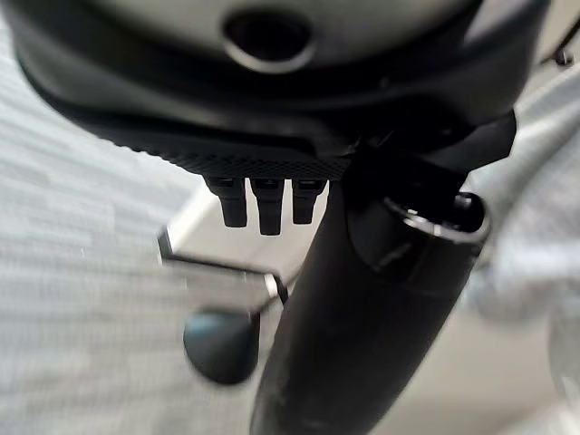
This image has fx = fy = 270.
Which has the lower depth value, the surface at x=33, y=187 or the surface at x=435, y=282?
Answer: Between the surface at x=33, y=187 and the surface at x=435, y=282, the one more in the foreground is the surface at x=435, y=282.
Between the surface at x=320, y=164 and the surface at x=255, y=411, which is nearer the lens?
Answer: Of the surface at x=255, y=411 and the surface at x=320, y=164, nearest the camera position is the surface at x=320, y=164.
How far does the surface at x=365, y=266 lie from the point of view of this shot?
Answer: In this image, the depth of the surface at x=365, y=266 is roughly 64 mm.
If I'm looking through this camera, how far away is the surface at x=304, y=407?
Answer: The camera depth at the surface at x=304, y=407 is 83 mm.
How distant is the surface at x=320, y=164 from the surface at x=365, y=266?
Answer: The straight-line distance between the surface at x=365, y=266 and the surface at x=320, y=164 is 26 mm.
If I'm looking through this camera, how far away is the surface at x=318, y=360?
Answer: In this image, the depth of the surface at x=318, y=360 is roughly 76 mm.
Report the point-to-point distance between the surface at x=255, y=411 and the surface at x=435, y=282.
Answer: The distance from the surface at x=255, y=411 to the surface at x=435, y=282 is 93 mm.
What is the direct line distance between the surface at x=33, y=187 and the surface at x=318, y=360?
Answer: As the crow flies, the surface at x=33, y=187 to the surface at x=318, y=360 is 989 mm.
